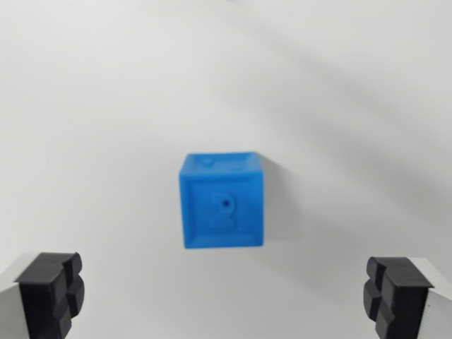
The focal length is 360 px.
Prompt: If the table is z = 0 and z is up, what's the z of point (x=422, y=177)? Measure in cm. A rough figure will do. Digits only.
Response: 0

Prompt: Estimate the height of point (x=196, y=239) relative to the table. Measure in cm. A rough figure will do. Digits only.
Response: 5

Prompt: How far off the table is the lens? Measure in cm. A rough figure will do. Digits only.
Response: 27

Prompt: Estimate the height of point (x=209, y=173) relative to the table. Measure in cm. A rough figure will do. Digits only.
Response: 5

